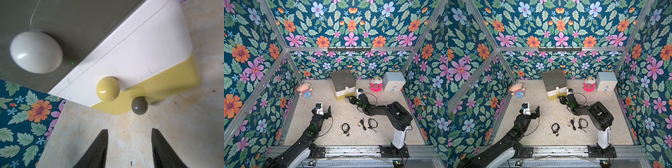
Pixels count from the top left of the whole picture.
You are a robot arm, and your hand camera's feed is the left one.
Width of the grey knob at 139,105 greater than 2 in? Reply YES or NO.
NO

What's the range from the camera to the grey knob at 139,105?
I'd estimate 155 mm.

